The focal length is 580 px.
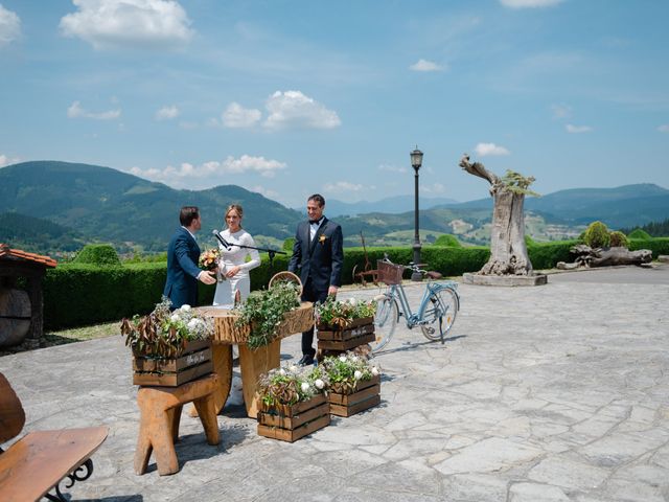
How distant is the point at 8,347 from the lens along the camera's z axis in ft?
31.3

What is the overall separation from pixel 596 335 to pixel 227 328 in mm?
7000

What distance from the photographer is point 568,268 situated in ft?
83.0

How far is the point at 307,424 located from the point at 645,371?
4647 millimetres

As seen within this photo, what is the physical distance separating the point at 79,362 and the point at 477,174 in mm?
14155

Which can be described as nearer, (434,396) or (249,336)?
(249,336)

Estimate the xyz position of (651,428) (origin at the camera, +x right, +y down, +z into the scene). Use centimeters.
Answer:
(285, 159, 525)

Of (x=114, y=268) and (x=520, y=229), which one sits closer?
(x=114, y=268)

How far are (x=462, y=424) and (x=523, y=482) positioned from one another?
50.2 inches

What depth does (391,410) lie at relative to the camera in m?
5.79

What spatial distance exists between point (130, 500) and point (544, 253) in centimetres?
2417

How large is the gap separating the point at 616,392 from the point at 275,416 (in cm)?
384

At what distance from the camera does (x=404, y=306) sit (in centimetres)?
868

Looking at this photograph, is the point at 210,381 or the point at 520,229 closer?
the point at 210,381

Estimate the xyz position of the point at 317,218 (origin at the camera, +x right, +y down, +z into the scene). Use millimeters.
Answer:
(-217, -415, 7367)

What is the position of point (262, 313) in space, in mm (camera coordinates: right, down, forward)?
(-650, 564, 5305)

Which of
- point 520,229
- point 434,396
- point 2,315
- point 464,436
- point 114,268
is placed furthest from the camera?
point 520,229

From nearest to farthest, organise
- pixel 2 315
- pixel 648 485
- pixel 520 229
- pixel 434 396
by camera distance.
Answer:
pixel 648 485 < pixel 434 396 < pixel 2 315 < pixel 520 229

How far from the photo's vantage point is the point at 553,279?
2017 centimetres

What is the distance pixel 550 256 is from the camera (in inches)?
1020

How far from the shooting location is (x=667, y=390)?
646 cm

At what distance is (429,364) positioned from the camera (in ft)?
25.4

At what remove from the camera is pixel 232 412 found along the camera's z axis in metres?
5.93
